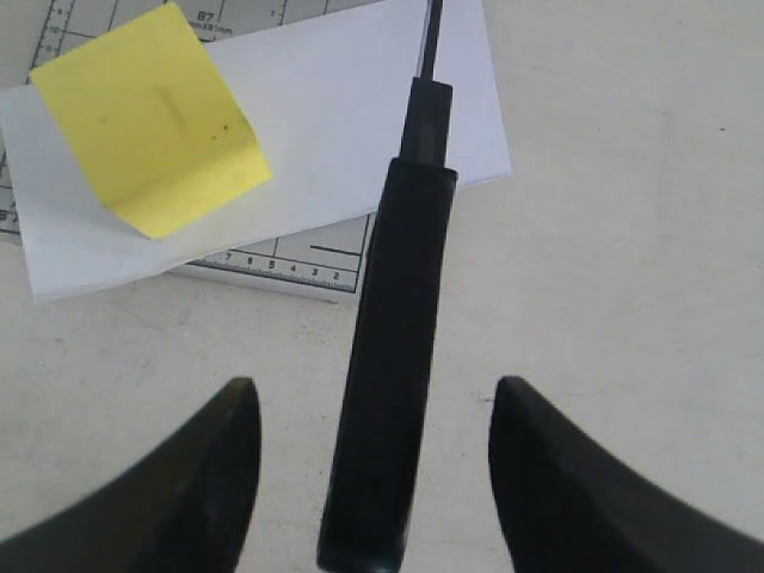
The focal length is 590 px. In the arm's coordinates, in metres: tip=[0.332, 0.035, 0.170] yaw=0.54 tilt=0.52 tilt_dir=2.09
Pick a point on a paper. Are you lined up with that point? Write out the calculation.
Paper: pixel (152, 122)
Spot straight below the gripper: (376, 414)
Error right in the picture ≈ -0.082 m
Error up in the picture ≈ 0.095 m
Picture right, in the arm's axes = (cos(yaw), sin(yaw)) = (cos(0.54), sin(0.54)) = (0.858, 0.514)
Picture up, in the arm's axes = (-sin(yaw), cos(yaw)) = (-0.514, 0.858)
Move = error right × picture right + error up × picture up = -0.082 × (0.858, 0.514) + 0.095 × (-0.514, 0.858) = (-0.119, 0.039) m
Goal = tip + move = (0.332, 0.035) + (-0.119, 0.039) = (0.213, 0.074) m
Distance to move = √((-0.119)² + 0.039²) = 0.125 m
Lined up (within 0.02 m)? 0.125 ≥ 0.02, so no
